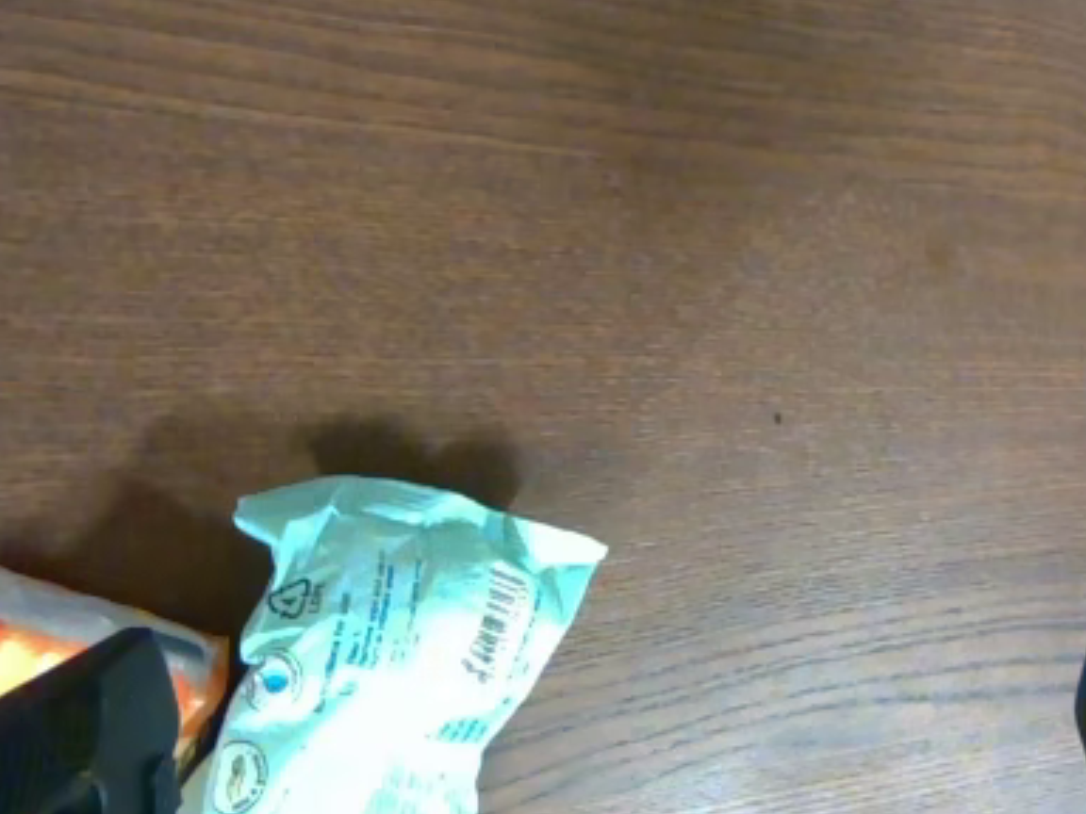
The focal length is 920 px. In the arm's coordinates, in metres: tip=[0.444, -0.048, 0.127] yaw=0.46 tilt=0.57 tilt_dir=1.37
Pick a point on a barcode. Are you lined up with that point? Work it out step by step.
Barcode: pixel (507, 592)
Spot straight below the gripper: (435, 493)
Offset right in the picture ≈ 0.014 m
Offset up in the picture ≈ -0.021 m
Picture right, in the arm's axes = (cos(yaw), sin(yaw)) = (cos(0.46), sin(0.46)) = (0.896, 0.444)
Picture up, in the arm's axes = (-sin(yaw), cos(yaw)) = (-0.444, 0.896)
Move = offset right * picture right + offset up * picture up = 0.014 * (0.896, 0.444) + (-0.021) * (-0.444, 0.896) = (0.022, -0.013) m
New position = tip + move = (0.444, -0.048) + (0.022, -0.013) = (0.466, -0.061) m
Distance to move = sqrt(0.022^2 + (-0.013)^2) = 0.026 m
Lined up (within 0.02 m)? 0.026 >= 0.02, so no
